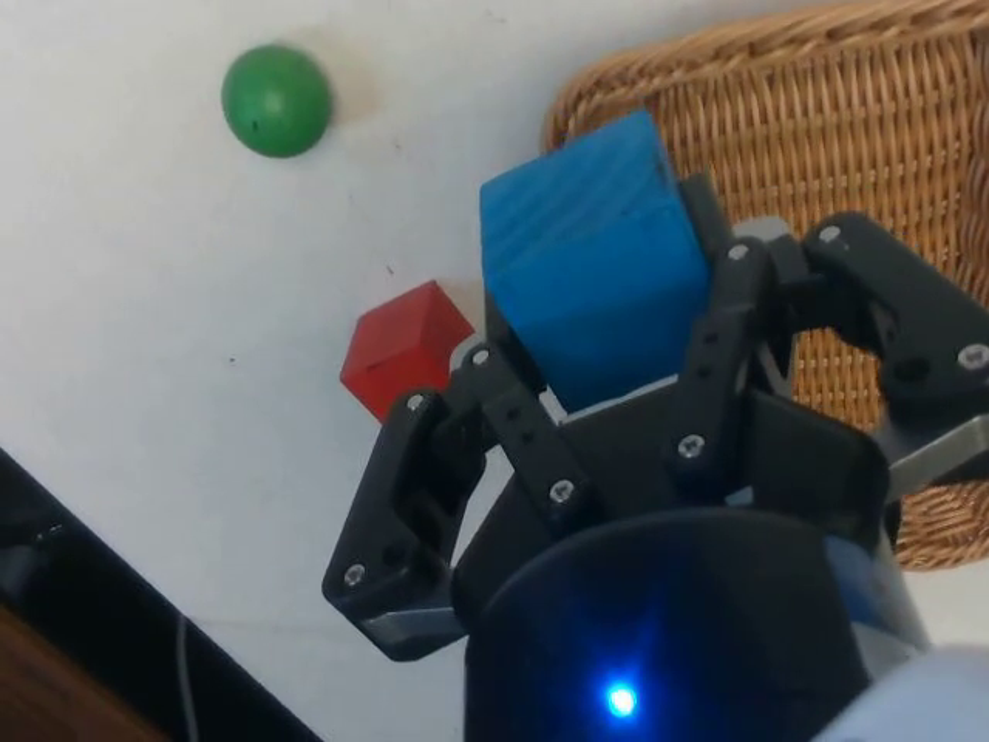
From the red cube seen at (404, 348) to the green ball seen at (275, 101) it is twelve centimetres.
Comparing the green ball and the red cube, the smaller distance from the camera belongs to the green ball.
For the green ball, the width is four centimetres.
